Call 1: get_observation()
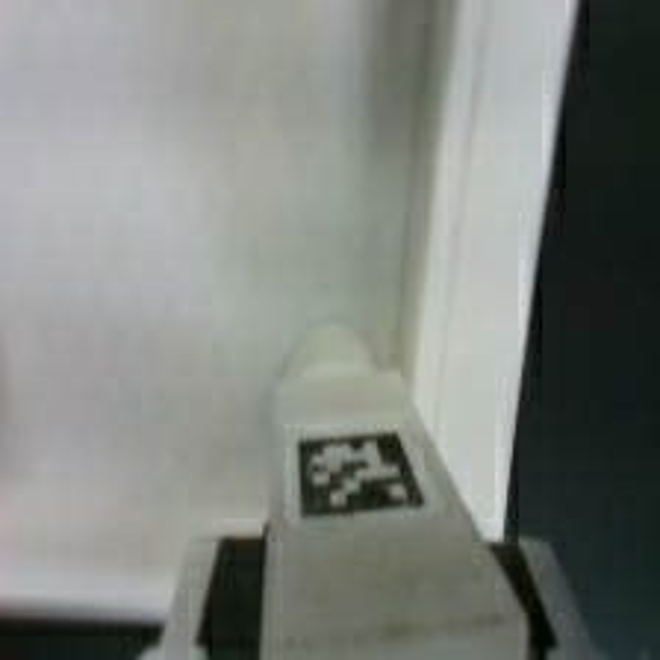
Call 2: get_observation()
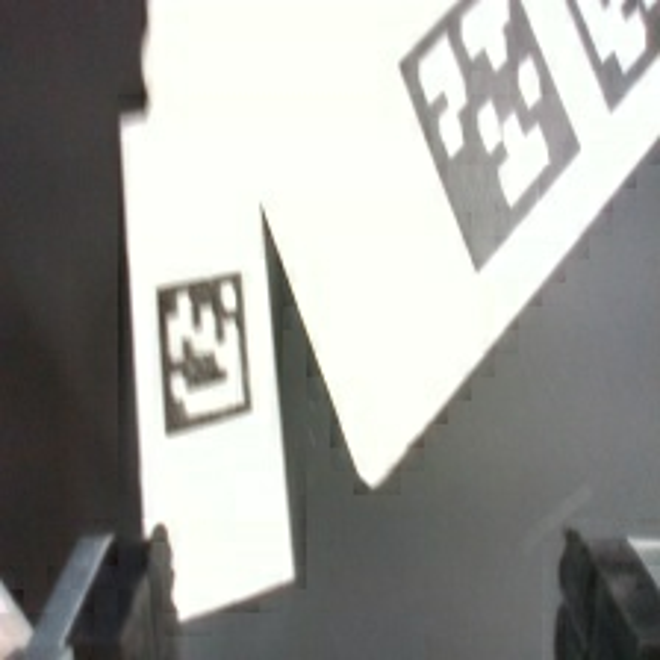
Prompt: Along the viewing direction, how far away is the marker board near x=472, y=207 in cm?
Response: 15.2 cm

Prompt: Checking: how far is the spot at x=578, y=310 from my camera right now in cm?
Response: 15.2 cm

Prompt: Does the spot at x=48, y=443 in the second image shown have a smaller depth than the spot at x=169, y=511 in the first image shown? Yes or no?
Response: yes

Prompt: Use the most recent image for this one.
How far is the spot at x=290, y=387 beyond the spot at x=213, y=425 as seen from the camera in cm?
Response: 3.3 cm

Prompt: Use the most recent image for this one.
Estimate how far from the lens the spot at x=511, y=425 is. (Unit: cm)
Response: 14.5 cm

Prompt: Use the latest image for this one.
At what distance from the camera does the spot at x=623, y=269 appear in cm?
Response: 15.6 cm

